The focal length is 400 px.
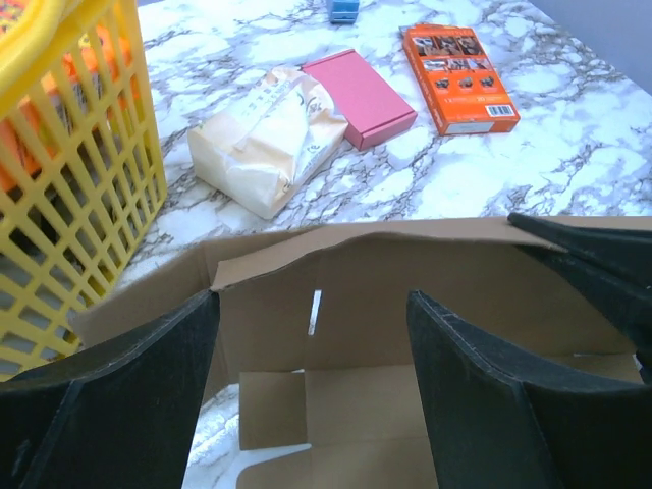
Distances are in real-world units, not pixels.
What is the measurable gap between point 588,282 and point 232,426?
0.271 metres

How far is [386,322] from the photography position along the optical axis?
283 mm

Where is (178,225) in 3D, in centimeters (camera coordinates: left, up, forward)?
(14.7, 2.3, 39.1)

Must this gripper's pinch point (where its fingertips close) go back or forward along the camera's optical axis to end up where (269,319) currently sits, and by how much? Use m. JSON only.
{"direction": "forward", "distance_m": 0.117}

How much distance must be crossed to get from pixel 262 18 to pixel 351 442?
1.786ft

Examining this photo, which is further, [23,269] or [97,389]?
[23,269]

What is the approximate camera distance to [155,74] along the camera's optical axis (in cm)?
48.1

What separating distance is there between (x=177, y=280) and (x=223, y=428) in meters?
0.177

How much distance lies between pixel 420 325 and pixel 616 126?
0.574m

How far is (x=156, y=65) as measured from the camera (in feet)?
1.602

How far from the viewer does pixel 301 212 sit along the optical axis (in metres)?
0.414

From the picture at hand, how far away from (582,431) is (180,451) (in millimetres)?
102

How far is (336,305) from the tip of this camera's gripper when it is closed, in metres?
0.112

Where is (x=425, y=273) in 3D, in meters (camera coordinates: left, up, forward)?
(-0.057, -0.014, 0.237)

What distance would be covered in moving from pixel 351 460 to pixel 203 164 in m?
0.295

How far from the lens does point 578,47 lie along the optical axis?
0.609 metres

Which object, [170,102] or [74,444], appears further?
[170,102]

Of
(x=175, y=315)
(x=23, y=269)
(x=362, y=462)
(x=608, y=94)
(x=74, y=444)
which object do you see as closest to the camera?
(x=74, y=444)

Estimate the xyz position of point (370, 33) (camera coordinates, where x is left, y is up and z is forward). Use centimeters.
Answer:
(-5.9, 30.9, 56.6)

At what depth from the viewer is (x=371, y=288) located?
248mm

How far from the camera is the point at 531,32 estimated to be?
0.614 metres

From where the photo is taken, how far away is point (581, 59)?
0.595 meters

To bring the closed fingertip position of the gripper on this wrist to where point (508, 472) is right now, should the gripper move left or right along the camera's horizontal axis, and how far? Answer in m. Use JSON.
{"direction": "right", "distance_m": 0.038}

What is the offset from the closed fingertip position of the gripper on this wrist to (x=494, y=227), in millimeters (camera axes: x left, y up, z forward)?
(-84, 29, 38)

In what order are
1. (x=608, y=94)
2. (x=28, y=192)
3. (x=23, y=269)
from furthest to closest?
(x=608, y=94) → (x=23, y=269) → (x=28, y=192)

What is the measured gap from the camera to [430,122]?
0.496 m

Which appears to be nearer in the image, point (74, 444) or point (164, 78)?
point (74, 444)
